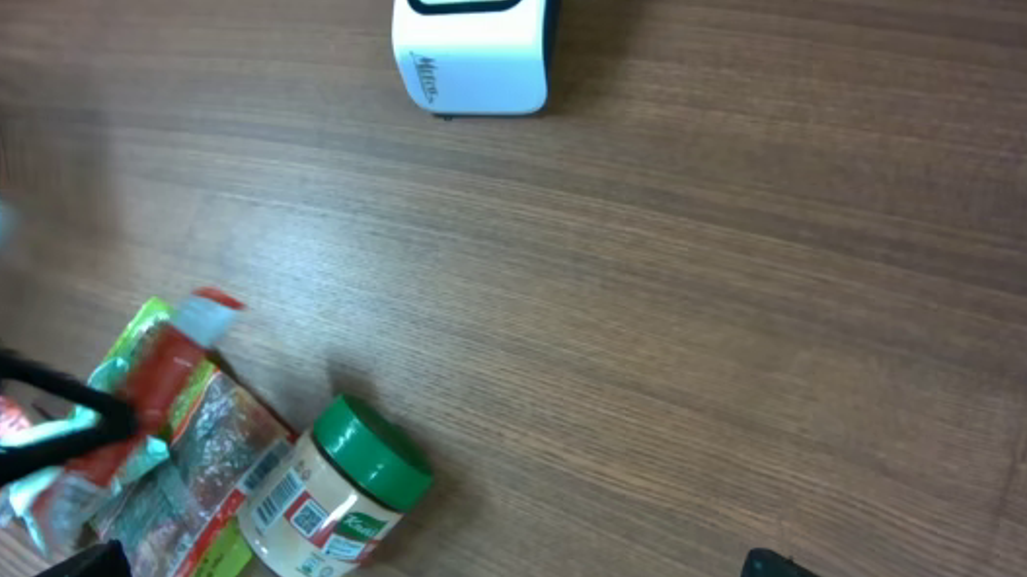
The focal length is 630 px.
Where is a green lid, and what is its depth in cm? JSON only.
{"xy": [375, 455], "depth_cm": 29.7}
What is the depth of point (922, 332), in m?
0.30
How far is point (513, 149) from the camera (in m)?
0.39
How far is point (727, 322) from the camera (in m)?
0.32
